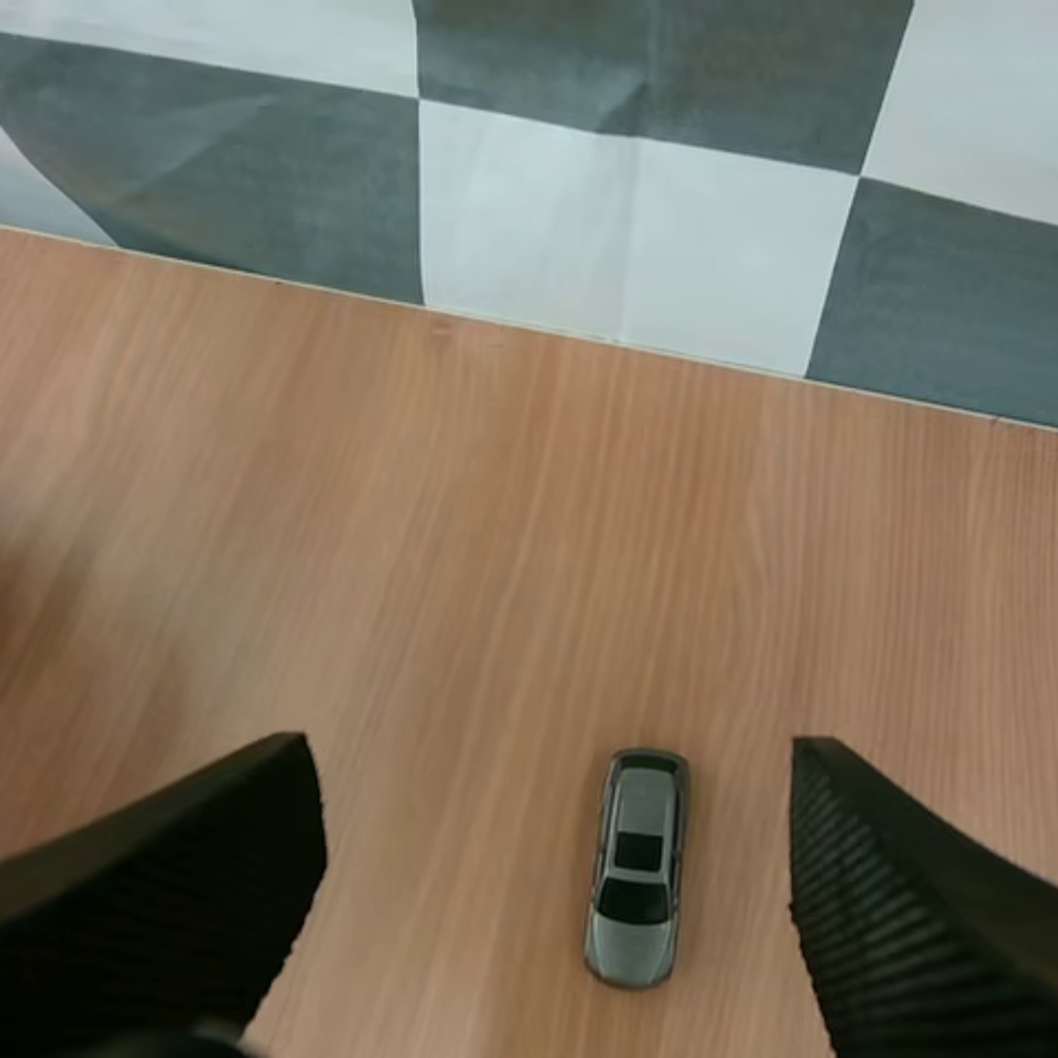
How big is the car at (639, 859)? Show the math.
Physical size ~ 6.6 cm
Edges: (626, 985), (652, 751)
Apparent size = sqrt((652 - 626)**2 + (985 - 751)**2) = 235 px
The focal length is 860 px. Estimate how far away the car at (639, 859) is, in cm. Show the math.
Depth = focal length * physical size / apparent size = 860 * 6.6 / 235 = 24.2 cm
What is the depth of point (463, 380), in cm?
33.4
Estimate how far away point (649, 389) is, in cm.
33.7
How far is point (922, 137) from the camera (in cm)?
27.0
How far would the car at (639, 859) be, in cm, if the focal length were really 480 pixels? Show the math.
Depth = focal length * physical size / apparent size = 480 * 6.6 / 235 = 13.5 cm
